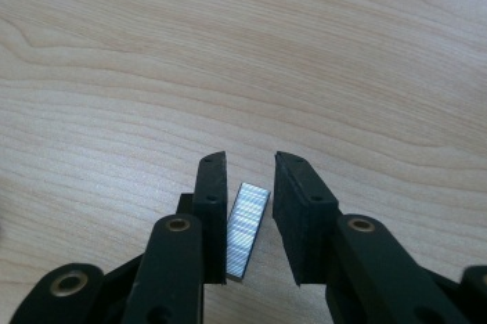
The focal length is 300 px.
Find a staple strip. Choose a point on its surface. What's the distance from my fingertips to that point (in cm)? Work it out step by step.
Where the fingertips would meet: at (248, 175), depth ≈ 11.2 cm
Staple strip: at (246, 231), depth ≈ 11.6 cm
Forward = object depth - fingertip depth = 11.6 - 11.2 = 0.4 cm
Right of the fingertips ≈ 0.0 cm
Down from the fingertips ≈ 2.2 cm
Straight-line distance = √(forward² + right² + down²) = √(0.4² + 0.0² + 2.2²) = 2.2 cm
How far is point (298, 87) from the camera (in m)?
0.151
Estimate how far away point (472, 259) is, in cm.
11.6
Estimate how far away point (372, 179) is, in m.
0.131
